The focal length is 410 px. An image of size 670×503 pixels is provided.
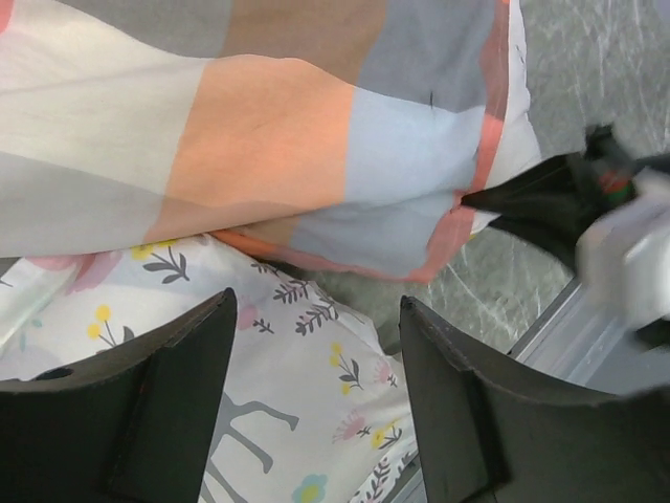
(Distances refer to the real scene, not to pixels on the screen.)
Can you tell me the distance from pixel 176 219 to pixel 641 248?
0.220 metres

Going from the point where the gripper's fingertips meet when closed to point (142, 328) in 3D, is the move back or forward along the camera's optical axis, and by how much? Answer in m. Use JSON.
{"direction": "forward", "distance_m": 0.061}

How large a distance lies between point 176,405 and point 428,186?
0.228 meters

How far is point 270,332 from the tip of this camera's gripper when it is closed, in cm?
9.6

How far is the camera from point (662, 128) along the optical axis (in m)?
0.554

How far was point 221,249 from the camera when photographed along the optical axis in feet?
0.796

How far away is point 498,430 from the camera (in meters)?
0.060

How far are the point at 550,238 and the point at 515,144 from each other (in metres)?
0.116

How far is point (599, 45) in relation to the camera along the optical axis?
521 millimetres

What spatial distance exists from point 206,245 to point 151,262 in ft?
0.104

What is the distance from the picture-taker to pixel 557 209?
24.3 centimetres

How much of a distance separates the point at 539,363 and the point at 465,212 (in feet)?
0.764

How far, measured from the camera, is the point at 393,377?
0.302m

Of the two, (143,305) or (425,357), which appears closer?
(425,357)

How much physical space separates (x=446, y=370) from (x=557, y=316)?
0.432 m

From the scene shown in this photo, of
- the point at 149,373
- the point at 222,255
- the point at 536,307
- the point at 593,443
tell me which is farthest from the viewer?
the point at 536,307

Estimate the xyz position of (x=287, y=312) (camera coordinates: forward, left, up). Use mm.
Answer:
(251, 28, -36)

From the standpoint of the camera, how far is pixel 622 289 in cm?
17.2

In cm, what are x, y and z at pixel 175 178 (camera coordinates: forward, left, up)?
(21.1, 8.2, 3.9)

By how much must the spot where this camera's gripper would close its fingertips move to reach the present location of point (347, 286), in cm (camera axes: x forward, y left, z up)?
(21.7, -1.8, -1.1)

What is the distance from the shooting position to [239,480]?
220 mm

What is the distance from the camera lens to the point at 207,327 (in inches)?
4.61

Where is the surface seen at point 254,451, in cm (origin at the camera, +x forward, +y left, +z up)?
(22.3, 4.3, -10.8)

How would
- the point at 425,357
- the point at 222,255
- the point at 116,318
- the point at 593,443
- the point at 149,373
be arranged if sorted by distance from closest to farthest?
the point at 593,443 → the point at 149,373 → the point at 425,357 → the point at 116,318 → the point at 222,255

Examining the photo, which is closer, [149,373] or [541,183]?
[149,373]

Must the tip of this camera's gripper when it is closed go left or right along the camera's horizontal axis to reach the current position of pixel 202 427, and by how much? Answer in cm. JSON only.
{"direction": "left", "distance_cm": 3.1}

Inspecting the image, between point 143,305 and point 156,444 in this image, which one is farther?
point 143,305
